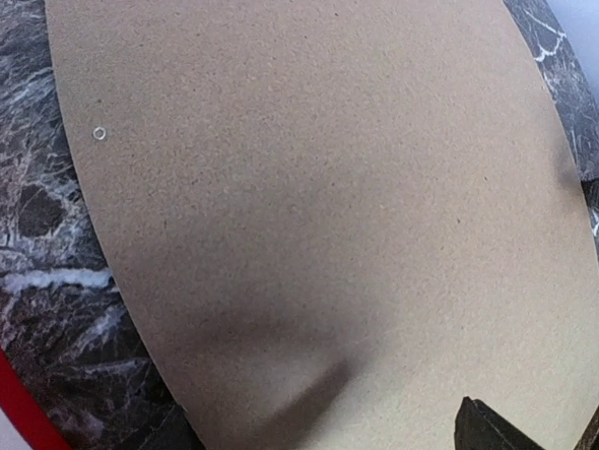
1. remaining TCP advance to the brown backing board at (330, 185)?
Estimated 5.9 centimetres.
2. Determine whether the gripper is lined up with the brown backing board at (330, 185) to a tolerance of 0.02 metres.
No
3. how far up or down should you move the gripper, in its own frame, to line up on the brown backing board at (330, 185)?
Shift 5.5 centimetres up.
